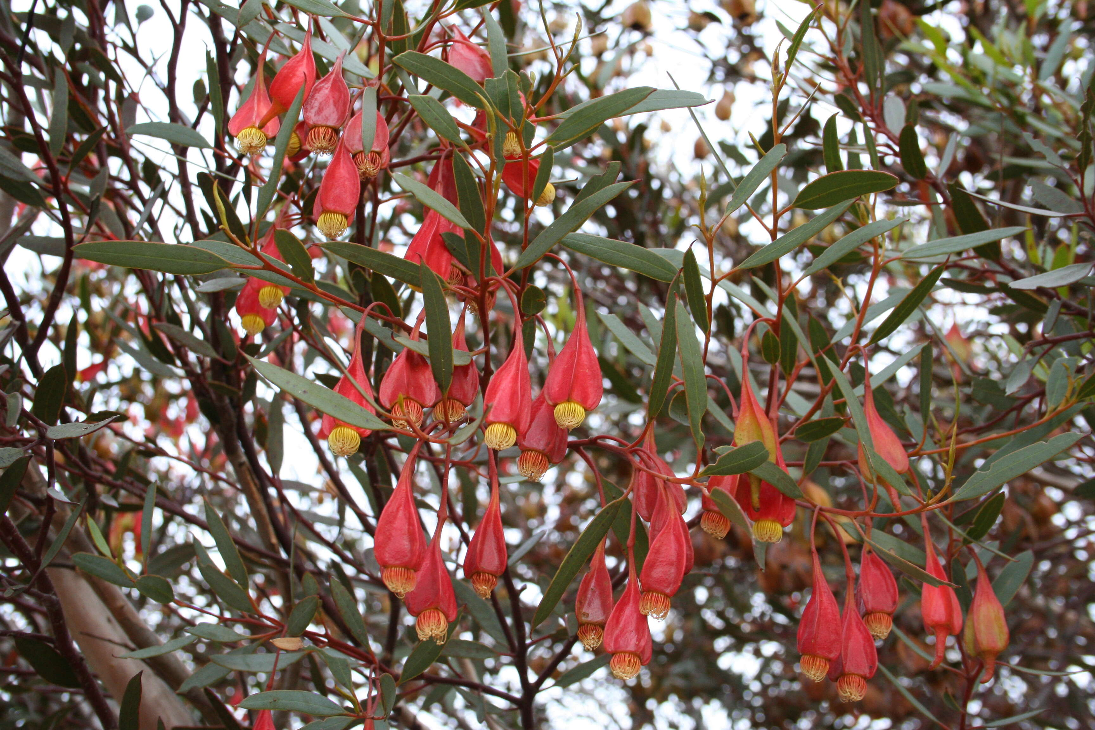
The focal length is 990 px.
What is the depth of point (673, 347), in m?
0.407
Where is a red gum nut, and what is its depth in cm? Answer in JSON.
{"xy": [400, 536], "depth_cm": 40.8}
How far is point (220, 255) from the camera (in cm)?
39.9
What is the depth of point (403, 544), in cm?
40.8
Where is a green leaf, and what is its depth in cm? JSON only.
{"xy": [151, 256], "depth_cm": 39.8}
